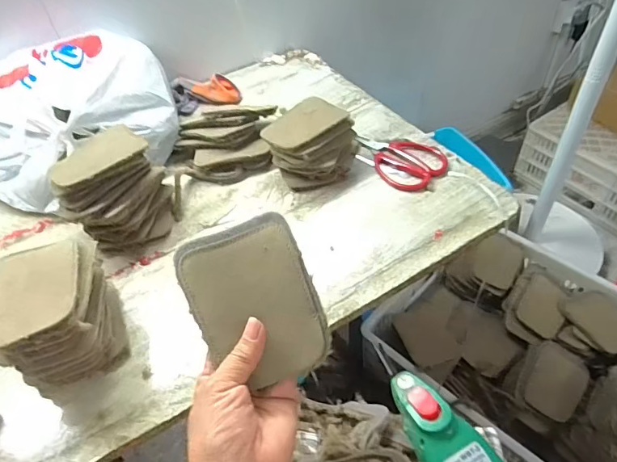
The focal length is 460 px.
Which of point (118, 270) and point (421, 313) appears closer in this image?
point (118, 270)

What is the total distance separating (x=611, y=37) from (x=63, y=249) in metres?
0.960

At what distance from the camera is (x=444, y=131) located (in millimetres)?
1341

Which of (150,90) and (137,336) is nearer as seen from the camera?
(137,336)

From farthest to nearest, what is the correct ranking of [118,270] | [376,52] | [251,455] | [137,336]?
[376,52] → [118,270] → [137,336] → [251,455]

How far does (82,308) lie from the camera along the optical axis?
17.11 inches

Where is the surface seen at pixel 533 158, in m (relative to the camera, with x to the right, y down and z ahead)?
(0.688, -0.222, 1.410)

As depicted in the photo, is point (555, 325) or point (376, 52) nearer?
point (555, 325)

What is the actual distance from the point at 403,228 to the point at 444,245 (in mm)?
58

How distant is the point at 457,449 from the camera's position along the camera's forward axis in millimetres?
271

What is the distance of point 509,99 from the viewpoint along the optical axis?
5.492 feet

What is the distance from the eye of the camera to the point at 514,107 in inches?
65.44

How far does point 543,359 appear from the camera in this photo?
85.7 cm

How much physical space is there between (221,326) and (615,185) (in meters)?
1.272

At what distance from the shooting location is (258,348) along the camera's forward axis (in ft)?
1.070

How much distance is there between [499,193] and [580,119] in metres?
0.477

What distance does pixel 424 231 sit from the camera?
23.54 inches

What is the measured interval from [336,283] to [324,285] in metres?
0.015

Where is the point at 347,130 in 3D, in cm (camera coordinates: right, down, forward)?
(5.7, -14.7, 67.3)

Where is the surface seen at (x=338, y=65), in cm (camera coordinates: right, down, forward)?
(8.3, -45.6, 127.0)

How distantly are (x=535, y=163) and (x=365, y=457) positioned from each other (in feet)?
4.250

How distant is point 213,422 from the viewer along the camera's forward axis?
0.951 feet

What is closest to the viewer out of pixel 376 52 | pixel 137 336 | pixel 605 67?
pixel 137 336
